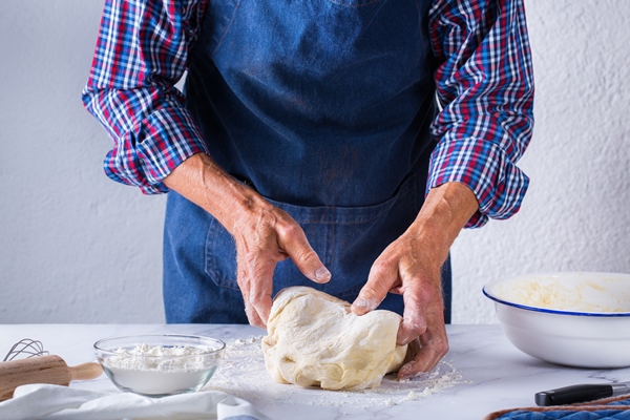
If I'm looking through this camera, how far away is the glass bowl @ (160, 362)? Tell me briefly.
Its depth is about 4.3 feet.
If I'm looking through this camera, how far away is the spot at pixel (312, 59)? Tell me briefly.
Its depth is about 5.5 feet.
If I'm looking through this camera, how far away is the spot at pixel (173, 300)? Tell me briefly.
Its depth is about 6.1 feet.
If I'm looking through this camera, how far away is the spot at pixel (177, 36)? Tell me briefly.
Its depth is about 5.5 feet.
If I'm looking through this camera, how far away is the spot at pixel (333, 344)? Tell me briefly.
Its depth is about 4.6 feet.
